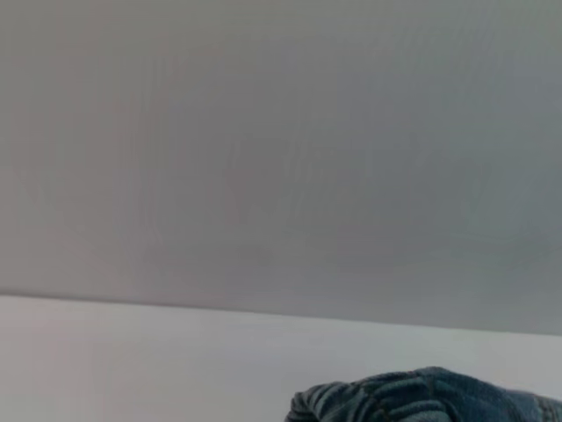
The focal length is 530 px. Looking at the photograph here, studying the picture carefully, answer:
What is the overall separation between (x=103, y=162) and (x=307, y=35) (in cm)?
15.1

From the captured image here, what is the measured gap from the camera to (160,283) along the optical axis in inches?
16.09

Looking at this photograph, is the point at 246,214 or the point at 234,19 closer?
the point at 234,19

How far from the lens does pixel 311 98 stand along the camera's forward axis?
0.328 metres

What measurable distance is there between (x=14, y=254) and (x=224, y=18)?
0.748 feet

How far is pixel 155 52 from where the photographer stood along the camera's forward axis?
30.6 centimetres

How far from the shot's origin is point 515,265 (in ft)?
1.402

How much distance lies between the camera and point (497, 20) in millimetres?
310

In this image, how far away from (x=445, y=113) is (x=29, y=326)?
32.5 cm

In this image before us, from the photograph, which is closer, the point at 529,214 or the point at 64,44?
the point at 64,44

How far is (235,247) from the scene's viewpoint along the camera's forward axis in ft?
1.290

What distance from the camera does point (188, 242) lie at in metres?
0.387

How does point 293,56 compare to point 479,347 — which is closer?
point 293,56

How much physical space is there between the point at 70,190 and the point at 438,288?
0.950ft

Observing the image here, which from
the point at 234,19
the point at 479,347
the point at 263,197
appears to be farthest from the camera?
the point at 479,347

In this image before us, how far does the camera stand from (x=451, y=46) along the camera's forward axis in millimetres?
317

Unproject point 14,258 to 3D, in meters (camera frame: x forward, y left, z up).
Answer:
(0.390, 0.187, -0.033)

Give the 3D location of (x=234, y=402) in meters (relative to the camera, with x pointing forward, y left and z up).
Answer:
(0.370, 0.028, -0.130)

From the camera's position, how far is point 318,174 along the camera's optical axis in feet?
1.184

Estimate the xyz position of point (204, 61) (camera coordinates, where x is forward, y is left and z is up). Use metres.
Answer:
(0.310, 0.040, 0.088)

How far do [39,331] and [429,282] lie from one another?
0.299 meters

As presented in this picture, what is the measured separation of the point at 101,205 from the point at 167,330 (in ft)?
0.363

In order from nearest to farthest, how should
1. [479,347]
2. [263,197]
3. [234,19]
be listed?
[234,19] → [263,197] → [479,347]
